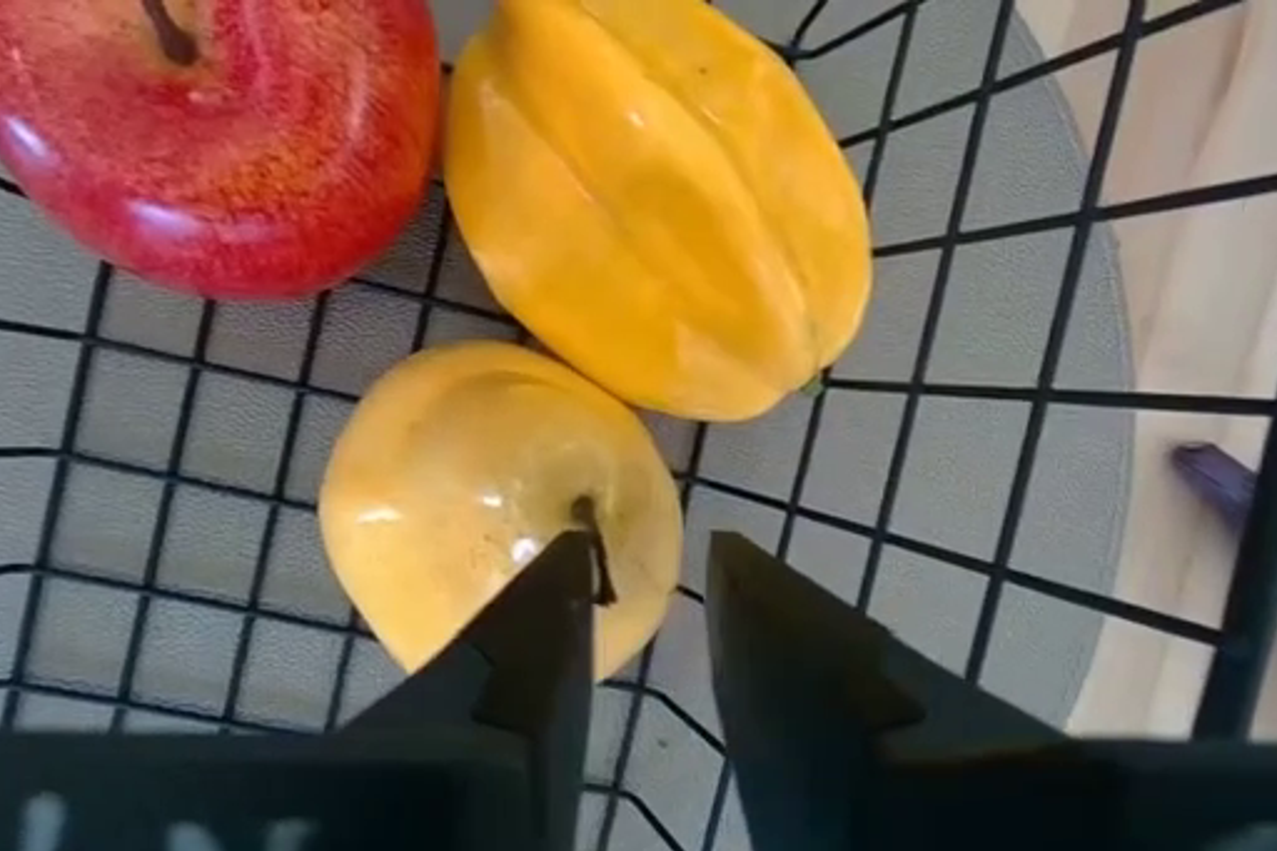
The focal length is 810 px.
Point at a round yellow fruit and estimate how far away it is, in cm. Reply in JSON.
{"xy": [452, 510], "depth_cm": 12.9}
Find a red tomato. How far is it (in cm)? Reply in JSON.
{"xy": [205, 126], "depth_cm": 12.6}
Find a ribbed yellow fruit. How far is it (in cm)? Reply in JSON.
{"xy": [667, 213], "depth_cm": 14.3}
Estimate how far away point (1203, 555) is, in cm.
23.1
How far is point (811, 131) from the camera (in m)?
0.15
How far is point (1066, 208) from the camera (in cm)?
22.0
